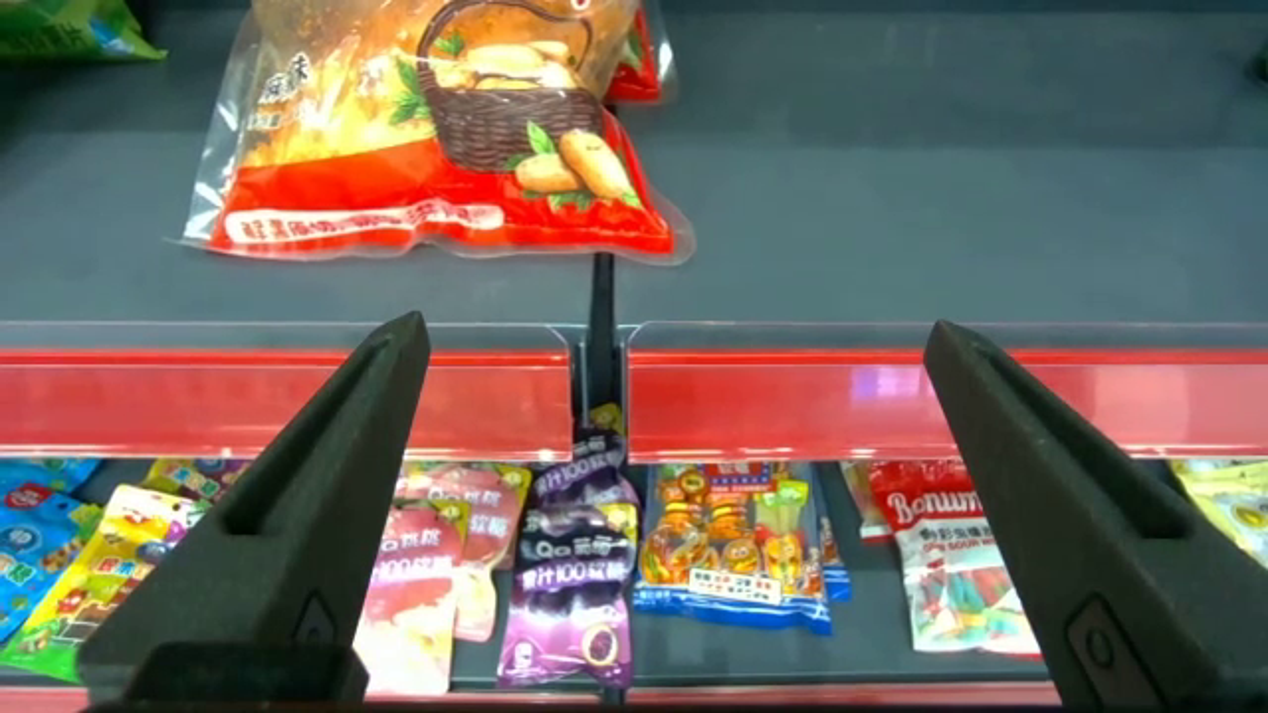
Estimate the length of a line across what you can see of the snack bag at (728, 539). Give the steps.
Physical size ≈ 15.6 cm
Edge pixels: (646, 530), (821, 550)
Size in pixels = sqrt((821 - 646)^2 + (550 - 530)^2) = 176 px
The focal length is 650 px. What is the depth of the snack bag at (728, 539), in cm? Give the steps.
Depth = focal length * physical size / size in pixels = 650 * 15.6 / 176 = 57.6 cm
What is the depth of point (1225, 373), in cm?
21.6
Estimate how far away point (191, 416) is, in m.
0.23
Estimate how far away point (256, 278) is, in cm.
24.8
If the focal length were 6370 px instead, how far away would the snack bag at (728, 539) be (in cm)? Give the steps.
Depth = focal length * physical size / size in pixels = 6370 * 15.6 / 176 = 564.6 cm
